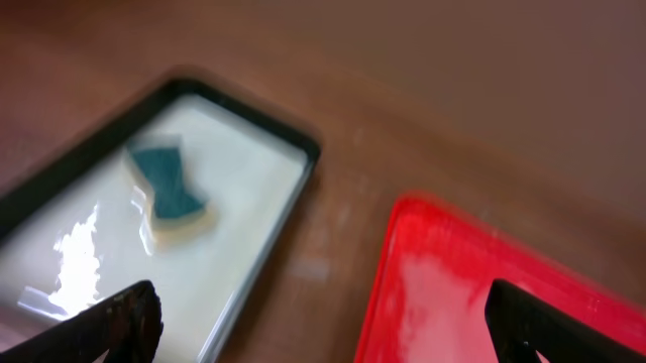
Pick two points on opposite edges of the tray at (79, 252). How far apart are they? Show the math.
Physical span ≈ 18.7 cm
Edges: (49, 166), (258, 271)
Span in the image = sqrt((258 - 49)^2 + (271 - 166)^2) = 234 px
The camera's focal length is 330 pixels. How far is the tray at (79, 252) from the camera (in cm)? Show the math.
Depth = focal length * physical span / span in the image = 330 * 18.7 / 234 = 26.4 cm
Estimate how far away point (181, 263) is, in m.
0.274
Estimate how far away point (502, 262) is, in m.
0.406
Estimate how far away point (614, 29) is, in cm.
41.6
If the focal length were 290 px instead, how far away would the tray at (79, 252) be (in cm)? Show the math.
Depth = focal length * physical span / span in the image = 290 * 18.7 / 234 = 23.2 cm
